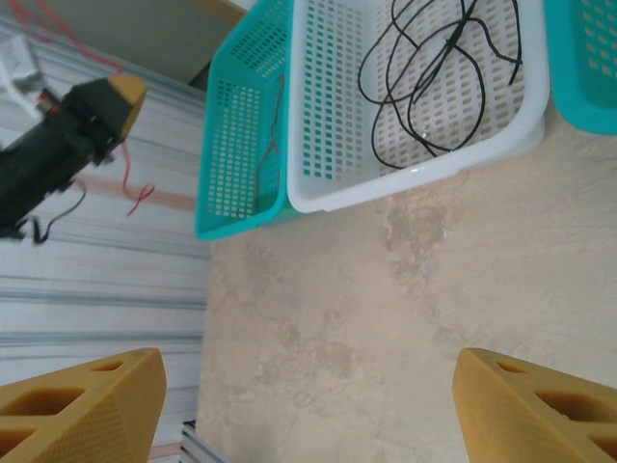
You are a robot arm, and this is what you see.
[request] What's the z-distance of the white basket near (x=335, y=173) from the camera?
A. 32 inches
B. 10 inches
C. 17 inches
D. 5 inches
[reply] C
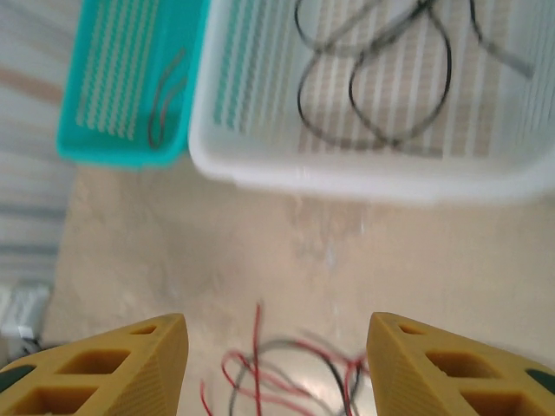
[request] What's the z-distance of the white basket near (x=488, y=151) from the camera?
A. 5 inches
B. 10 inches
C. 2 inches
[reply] B
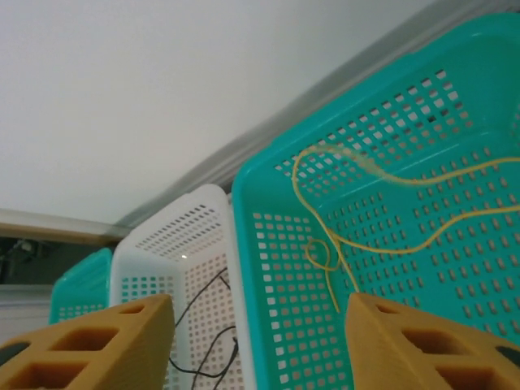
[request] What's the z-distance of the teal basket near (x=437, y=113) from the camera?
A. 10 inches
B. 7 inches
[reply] A
